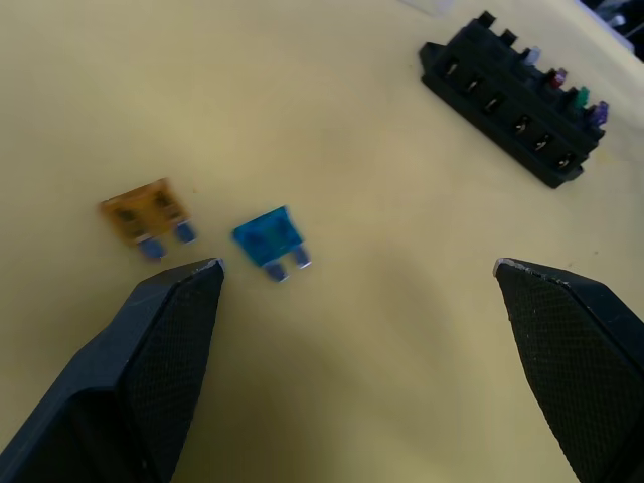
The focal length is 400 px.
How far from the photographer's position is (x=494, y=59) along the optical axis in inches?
7.59

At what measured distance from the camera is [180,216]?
0.339 feet

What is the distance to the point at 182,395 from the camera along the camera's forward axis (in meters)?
0.074

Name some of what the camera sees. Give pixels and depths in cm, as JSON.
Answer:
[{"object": "teal fuse", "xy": [270, 237], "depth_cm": 11.0}, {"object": "fuse box", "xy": [513, 96], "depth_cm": 19.9}, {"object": "amber fuse", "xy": [147, 214], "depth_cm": 9.9}]

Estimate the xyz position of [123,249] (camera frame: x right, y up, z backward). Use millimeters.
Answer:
(-49, -2, -97)

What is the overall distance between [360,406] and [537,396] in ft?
0.139

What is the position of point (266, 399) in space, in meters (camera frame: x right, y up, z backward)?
(-0.013, -0.038, -0.093)

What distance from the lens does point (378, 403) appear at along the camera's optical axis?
105 mm

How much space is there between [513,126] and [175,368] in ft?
0.668

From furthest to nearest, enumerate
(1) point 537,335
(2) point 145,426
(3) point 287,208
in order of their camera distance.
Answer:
(3) point 287,208 > (1) point 537,335 > (2) point 145,426

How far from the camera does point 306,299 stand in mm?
111

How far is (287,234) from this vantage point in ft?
0.368

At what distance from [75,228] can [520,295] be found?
4.18 inches

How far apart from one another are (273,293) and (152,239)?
0.034 metres

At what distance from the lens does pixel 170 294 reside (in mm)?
72

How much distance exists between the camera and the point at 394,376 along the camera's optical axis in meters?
0.110

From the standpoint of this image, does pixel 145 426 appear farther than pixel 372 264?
No

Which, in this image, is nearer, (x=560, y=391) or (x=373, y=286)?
(x=560, y=391)
